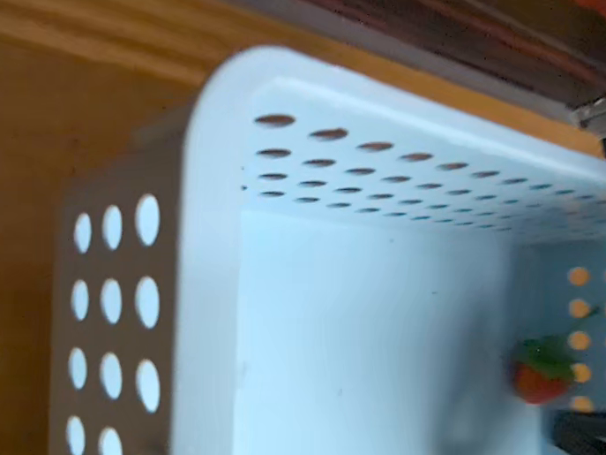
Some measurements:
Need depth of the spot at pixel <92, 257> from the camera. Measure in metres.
Depth: 0.127 metres.
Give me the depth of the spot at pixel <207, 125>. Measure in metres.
0.095 metres.
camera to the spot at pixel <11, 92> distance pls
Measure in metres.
Its depth is about 0.218 metres.
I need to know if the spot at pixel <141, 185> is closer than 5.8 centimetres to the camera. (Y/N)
N
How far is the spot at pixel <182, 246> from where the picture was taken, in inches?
The spot at pixel <182, 246> sits about 3.4 inches away.
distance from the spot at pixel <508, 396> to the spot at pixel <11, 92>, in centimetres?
Around 26.6 centimetres, point to point.
